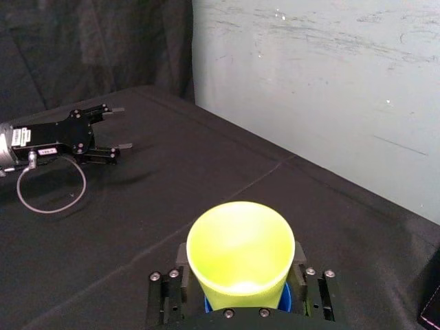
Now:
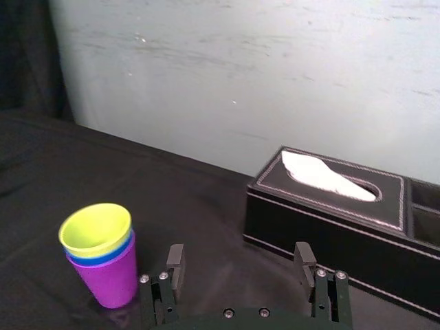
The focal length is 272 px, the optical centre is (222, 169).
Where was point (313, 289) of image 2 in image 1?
on the gripper
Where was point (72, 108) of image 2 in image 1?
[194, 86]
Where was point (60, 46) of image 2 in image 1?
[193, 23]
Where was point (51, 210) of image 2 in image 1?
[177, 209]
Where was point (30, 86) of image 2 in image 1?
[163, 64]
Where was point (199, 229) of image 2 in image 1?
[347, 280]
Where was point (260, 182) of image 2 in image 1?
out of view
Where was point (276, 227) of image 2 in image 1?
out of view
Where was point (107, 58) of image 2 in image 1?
[238, 37]
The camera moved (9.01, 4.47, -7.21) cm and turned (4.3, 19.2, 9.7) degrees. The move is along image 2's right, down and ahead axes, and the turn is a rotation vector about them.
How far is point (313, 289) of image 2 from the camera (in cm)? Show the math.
Same point in image 1: it moves with the camera, so can't triangulate
Estimated depth ≈ 15.0 cm
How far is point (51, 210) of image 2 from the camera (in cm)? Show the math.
Same point in image 1: (177, 209)
Lens distortion: small
Without the rotation = (177, 209) rotated by (-4.3, -19.2, -9.7) degrees = (83, 253)
Disparity in y = 253 − 210 = 43 px
Pixels from centre = 253 − 169 = 84 px
Depth = (focal length × move down − pixels from centre × move ahead) / disparity = (272 × 4.47 − 84 × (-7.21)) / 43 = (1215.84 − (-605.64)) / 43 = 1821.48 / 43 = 42.4 cm
